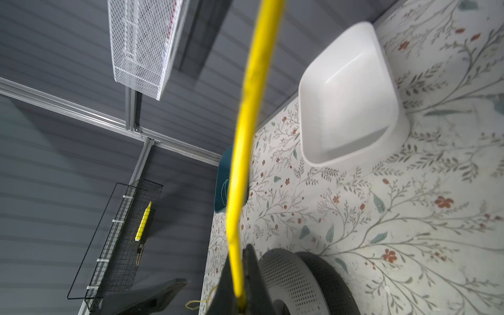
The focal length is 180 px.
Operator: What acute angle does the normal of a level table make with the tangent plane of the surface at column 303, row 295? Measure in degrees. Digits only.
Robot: 89
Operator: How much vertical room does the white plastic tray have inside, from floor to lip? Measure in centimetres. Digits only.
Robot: 6.4
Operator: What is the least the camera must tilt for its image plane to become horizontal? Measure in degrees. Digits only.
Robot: 63
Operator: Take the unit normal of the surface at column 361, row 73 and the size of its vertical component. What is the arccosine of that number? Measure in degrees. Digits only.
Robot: 3
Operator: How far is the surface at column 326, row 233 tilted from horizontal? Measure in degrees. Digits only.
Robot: 0
